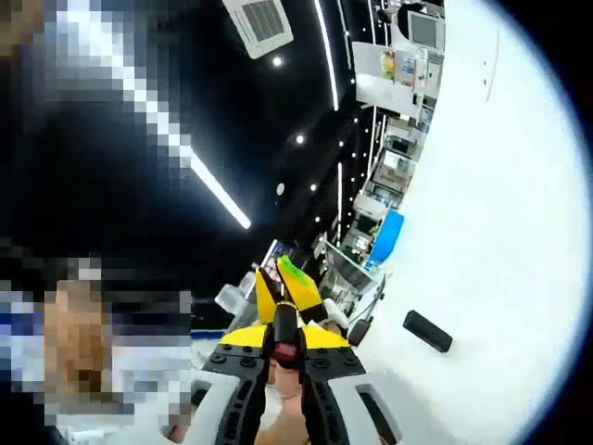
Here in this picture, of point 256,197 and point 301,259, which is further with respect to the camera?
point 256,197

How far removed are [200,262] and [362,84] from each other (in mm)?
5837

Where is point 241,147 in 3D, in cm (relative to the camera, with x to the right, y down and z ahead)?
(-72.0, -131.6, 275.2)

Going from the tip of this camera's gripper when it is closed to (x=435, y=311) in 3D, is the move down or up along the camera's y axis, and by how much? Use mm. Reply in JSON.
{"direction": "down", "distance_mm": 34}

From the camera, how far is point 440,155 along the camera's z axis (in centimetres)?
41.6

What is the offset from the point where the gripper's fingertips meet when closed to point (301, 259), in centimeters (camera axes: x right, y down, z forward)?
(11.5, 18.8, 170.0)

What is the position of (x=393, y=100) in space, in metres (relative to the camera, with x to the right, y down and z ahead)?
(2.789, -3.520, 3.735)

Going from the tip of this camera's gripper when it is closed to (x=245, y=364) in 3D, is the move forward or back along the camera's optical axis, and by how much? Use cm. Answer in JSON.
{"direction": "back", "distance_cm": 6.1}

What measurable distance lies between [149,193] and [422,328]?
262.3 cm

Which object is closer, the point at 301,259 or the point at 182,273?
the point at 301,259

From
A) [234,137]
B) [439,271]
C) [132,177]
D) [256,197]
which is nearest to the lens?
[439,271]

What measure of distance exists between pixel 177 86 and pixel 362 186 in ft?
16.885

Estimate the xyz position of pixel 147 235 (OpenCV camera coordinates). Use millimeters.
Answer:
(-1888, 36, 2143)

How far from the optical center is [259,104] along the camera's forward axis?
255.6 cm

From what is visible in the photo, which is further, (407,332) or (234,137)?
(234,137)

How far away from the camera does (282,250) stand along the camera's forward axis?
1.831 metres

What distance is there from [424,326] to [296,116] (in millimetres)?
3897

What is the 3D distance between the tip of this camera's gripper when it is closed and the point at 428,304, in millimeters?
185

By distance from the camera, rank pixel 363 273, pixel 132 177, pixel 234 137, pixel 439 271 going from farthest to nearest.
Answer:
pixel 234 137
pixel 132 177
pixel 363 273
pixel 439 271

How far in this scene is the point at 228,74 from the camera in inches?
72.95

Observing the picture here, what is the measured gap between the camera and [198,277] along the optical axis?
3.220m

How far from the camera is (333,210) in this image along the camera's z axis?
567.5cm

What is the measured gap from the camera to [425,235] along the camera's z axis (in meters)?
0.359

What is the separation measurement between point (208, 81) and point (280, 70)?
1379 millimetres

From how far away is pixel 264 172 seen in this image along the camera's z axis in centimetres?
339.1

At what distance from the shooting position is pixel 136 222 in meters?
1.925

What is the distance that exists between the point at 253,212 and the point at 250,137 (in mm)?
1416
